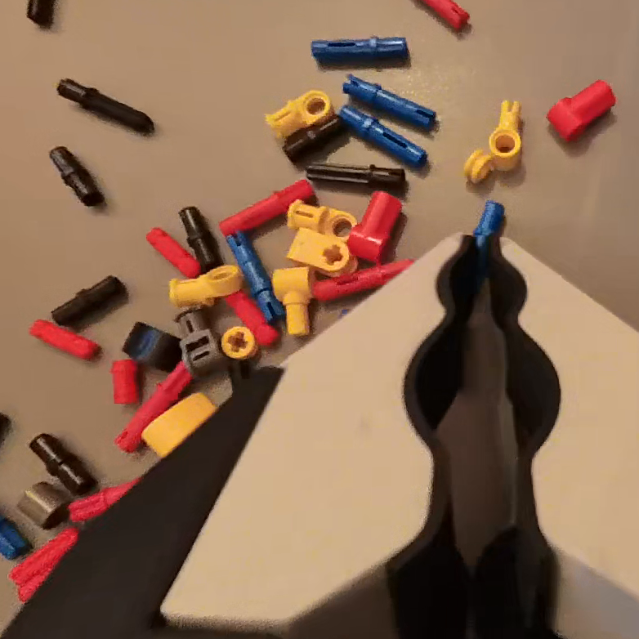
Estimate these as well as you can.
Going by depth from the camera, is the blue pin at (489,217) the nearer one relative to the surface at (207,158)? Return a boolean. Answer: true
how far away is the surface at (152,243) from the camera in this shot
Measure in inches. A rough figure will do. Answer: The surface at (152,243) sits about 7 inches away.
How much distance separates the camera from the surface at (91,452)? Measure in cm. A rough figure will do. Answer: Approximately 17 centimetres.
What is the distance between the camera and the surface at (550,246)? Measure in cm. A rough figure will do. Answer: Approximately 15 centimetres.
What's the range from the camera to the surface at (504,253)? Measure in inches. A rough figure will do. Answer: That's 5 inches.
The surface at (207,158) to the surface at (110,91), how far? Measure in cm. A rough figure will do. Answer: It's about 3 centimetres.
